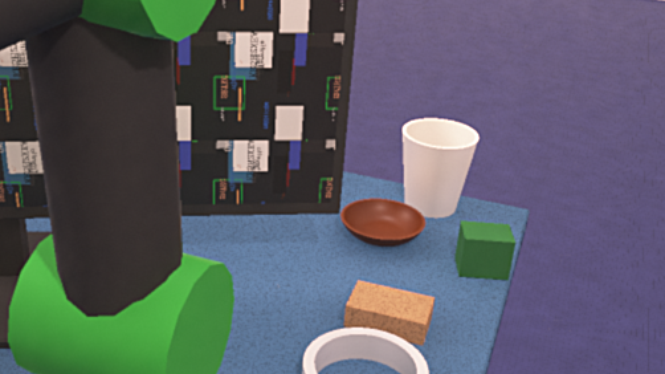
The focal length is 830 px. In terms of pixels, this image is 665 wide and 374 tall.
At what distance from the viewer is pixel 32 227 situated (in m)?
0.799

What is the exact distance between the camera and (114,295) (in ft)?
1.308

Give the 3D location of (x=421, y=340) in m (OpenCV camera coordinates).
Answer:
(0.072, 0.124, 0.677)

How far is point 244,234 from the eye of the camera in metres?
0.818

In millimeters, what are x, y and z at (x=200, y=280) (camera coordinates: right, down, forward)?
(-67, 47, 417)

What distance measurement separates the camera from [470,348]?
68.3 cm

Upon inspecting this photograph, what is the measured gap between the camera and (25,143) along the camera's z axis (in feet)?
2.106

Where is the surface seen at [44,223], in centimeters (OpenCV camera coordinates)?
(-28.6, 3.6, 80.7)

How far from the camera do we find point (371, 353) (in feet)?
2.150

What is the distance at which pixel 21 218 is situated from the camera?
67.1cm

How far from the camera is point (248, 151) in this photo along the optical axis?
0.677m

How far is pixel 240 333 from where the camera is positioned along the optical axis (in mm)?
675
